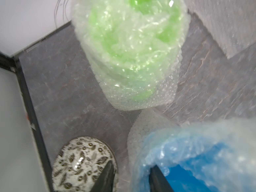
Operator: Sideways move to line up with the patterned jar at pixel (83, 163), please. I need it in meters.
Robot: left: 0.086
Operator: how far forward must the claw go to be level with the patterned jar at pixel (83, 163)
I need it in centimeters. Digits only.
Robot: 6.8
